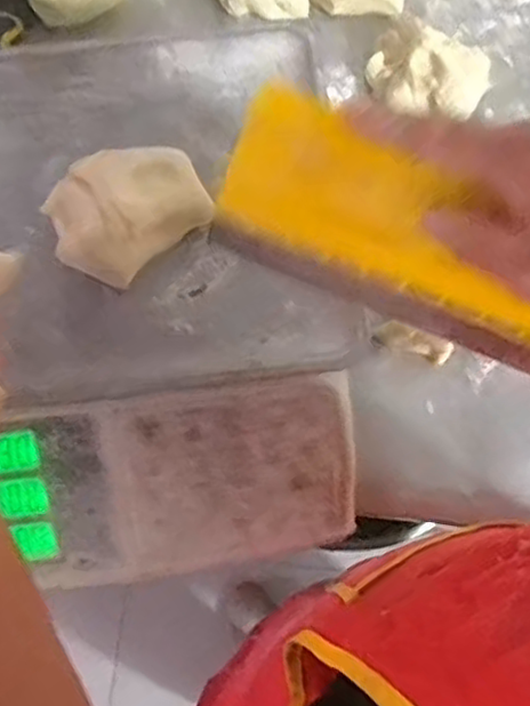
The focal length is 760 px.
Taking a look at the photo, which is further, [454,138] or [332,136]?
[332,136]

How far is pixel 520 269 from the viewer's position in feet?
0.991

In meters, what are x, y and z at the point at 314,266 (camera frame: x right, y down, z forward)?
(0.026, -0.044, 0.413)

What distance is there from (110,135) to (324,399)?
22.3 centimetres

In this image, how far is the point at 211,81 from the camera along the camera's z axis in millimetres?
522

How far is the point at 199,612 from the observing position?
1187 mm

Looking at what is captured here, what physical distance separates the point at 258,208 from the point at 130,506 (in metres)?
0.218

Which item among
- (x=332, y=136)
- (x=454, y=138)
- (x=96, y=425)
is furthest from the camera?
(x=96, y=425)

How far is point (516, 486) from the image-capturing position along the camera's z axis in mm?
570

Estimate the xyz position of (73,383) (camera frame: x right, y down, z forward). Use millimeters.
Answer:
(-115, 20, 453)

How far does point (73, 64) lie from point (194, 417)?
9.69 inches

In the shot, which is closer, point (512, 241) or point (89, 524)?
point (512, 241)

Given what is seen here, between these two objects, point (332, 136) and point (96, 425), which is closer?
point (332, 136)

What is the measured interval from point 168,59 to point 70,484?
0.287 metres

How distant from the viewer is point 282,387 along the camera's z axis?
47.8 centimetres

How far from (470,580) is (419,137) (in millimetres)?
181

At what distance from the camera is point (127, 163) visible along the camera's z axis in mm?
468

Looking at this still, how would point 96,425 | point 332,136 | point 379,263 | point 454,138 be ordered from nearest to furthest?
1. point 454,138
2. point 332,136
3. point 379,263
4. point 96,425

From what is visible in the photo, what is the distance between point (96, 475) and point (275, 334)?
0.148 meters

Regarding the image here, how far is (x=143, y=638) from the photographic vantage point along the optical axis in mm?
1187

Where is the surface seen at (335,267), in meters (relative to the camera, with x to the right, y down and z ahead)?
(0.036, -0.043, 0.408)

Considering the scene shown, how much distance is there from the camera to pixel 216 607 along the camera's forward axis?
118.2 cm

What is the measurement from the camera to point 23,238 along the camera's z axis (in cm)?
49.8
